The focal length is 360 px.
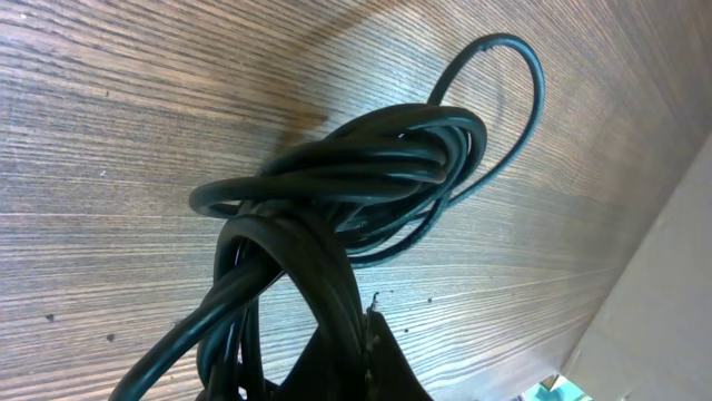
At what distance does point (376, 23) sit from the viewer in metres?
0.172

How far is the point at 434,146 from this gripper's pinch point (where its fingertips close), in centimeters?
5.6

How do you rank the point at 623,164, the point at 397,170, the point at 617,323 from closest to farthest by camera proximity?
1. the point at 397,170
2. the point at 623,164
3. the point at 617,323

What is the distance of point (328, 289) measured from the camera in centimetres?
7.2

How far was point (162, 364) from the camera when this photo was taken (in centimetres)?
8.4

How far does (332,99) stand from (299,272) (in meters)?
0.122

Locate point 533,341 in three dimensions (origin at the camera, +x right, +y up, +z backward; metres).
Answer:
(0.280, -0.222, -0.568)

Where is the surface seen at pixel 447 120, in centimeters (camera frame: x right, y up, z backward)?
(2.6, 2.3, -10.5)

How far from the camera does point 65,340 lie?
15.1 centimetres

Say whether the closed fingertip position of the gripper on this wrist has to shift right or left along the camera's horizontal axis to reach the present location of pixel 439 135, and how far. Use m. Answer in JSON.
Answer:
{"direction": "right", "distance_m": 0.026}

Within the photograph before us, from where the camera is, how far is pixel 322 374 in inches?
2.42

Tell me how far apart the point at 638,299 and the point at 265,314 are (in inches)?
31.36

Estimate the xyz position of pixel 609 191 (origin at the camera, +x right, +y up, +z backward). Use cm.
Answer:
(32.6, 1.4, -46.2)

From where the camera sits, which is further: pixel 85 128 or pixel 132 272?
pixel 132 272

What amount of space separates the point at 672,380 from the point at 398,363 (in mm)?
878

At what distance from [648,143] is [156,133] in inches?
22.47

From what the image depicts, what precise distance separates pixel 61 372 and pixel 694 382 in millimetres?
905

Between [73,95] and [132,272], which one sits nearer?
[73,95]

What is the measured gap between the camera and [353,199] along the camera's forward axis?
92mm

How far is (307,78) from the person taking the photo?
0.164 meters

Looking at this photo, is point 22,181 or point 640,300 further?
point 640,300

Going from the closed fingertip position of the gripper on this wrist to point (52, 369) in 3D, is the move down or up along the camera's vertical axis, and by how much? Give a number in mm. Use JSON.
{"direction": "down", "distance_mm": 39}

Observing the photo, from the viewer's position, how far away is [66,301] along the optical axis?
0.145 m

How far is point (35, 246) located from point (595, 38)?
380 mm

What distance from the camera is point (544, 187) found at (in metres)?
0.351

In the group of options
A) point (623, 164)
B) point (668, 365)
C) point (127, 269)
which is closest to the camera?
point (127, 269)

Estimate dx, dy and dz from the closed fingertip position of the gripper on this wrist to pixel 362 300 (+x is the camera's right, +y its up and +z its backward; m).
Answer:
(0.005, -0.037, -0.164)
